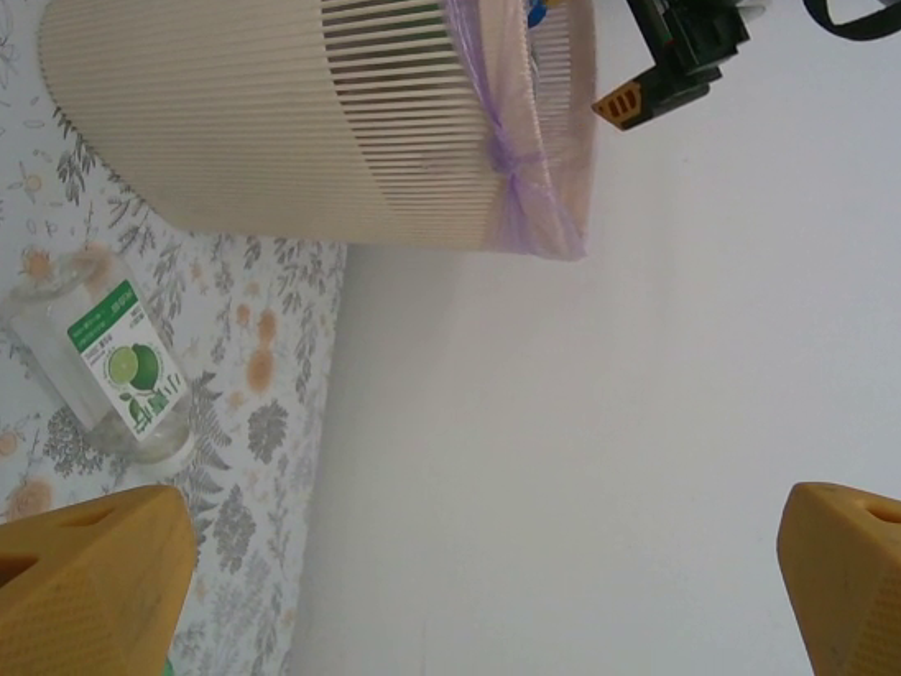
[request] What's the approach-axis offset to the beige perforated plastic bin at (247,50) from the fingertips? (in inches) No need to be exact. Format: JSON
[reply] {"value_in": 11}
[request] From the wrist camera view, is the beige perforated plastic bin at (247,50) on the gripper's left side? Format: JSON
[reply] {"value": true}
